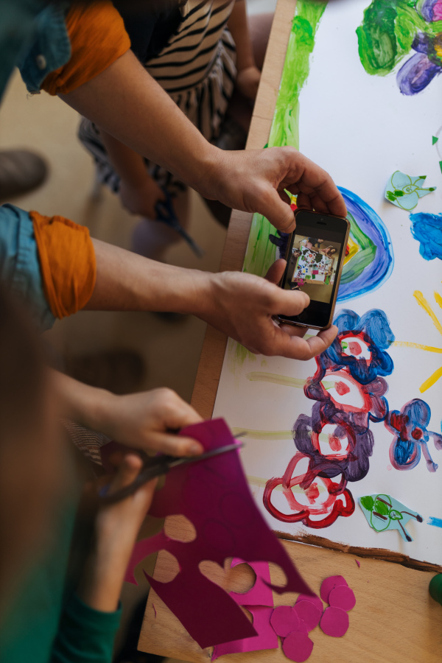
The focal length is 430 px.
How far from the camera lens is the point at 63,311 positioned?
0.51m

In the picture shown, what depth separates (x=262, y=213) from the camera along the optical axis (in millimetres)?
592

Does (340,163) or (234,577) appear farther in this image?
(340,163)

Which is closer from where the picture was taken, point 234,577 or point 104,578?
point 104,578

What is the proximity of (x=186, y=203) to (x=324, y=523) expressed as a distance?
33.6 inches

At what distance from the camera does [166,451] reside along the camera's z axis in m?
0.39

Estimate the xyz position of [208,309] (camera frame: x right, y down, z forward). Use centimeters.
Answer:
(-2, -3, 58)

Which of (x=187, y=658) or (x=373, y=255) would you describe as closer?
(x=187, y=658)

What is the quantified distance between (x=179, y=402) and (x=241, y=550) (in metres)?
0.15

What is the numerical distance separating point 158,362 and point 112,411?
754 mm

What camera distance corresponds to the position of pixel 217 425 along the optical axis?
37 centimetres

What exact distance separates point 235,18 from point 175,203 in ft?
1.38

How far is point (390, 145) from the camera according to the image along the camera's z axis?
665 millimetres

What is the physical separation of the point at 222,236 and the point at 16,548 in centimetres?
111

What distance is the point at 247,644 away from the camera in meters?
0.51

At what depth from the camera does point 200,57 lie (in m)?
0.70

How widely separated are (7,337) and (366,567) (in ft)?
1.66

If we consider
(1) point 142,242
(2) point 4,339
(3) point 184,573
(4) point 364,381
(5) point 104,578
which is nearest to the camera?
(2) point 4,339

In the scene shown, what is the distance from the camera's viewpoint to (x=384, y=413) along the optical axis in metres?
0.58

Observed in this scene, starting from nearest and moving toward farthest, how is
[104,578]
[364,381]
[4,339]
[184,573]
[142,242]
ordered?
[4,339] → [104,578] → [184,573] → [364,381] → [142,242]

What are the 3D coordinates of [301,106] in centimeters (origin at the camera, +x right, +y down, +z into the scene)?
(12, -35, 66)

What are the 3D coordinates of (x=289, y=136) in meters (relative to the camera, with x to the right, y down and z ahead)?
(0.10, -0.30, 0.65)

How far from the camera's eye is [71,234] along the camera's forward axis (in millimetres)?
499
